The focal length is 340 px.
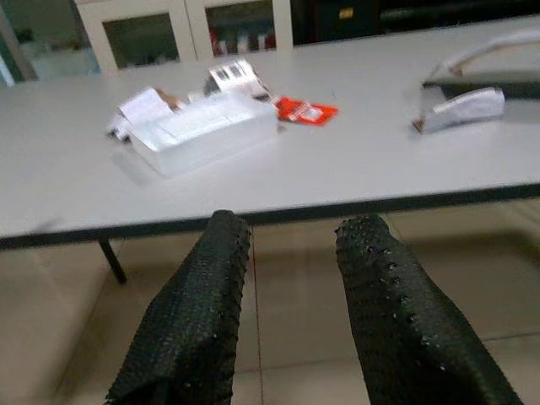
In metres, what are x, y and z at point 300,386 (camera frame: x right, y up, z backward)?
(0.080, -0.474, -0.849)

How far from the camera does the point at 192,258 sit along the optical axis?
7.4cm

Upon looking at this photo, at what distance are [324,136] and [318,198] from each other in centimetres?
12.6

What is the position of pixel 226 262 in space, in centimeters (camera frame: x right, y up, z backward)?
(-0.9, -1.4, -7.3)

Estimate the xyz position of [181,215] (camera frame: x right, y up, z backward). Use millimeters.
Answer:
(-70, -15, -277)

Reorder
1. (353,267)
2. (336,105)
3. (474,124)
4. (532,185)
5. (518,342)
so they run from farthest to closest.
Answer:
(518,342) → (336,105) → (474,124) → (532,185) → (353,267)

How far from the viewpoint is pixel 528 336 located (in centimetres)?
88.8

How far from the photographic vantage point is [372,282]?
2.92 inches

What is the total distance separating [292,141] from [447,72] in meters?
0.27

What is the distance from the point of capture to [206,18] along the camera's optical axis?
117.5 cm

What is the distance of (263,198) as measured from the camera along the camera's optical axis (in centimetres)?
28.8

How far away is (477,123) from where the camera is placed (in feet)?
1.18

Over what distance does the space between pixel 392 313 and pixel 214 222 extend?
0.163 ft

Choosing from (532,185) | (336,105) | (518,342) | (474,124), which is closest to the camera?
(532,185)

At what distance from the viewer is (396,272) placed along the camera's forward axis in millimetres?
69

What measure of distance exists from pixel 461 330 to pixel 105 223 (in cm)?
27.8

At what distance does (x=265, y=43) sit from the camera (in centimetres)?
129.4

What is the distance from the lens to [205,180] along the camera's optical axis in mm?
324

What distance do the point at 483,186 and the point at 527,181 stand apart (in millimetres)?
34

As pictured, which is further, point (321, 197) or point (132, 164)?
point (132, 164)

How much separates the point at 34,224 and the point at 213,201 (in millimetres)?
155

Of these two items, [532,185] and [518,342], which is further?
[518,342]

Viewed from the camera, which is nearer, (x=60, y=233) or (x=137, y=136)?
(x=60, y=233)
